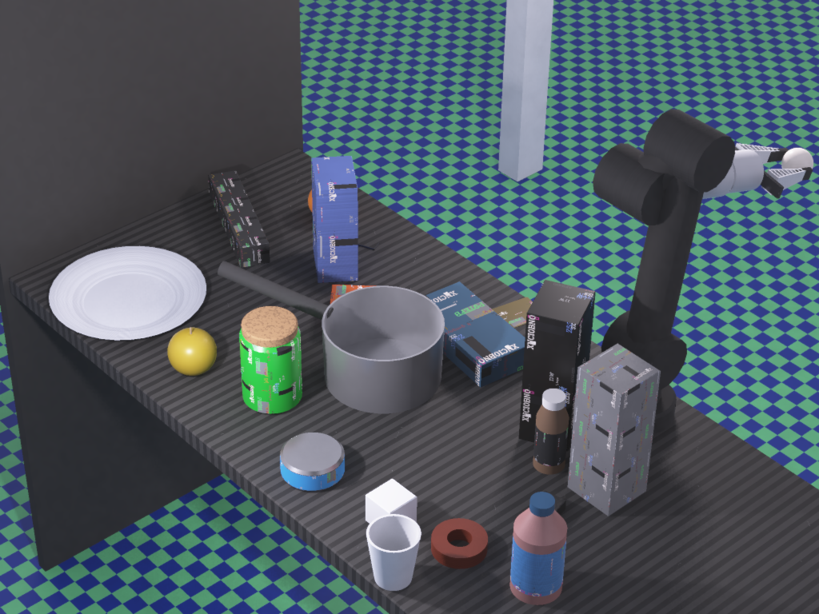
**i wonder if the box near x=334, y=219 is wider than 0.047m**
yes

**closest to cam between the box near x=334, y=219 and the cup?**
the cup

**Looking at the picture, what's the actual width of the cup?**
around 0.06m

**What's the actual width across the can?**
around 0.08m

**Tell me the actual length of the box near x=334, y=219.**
around 0.19m

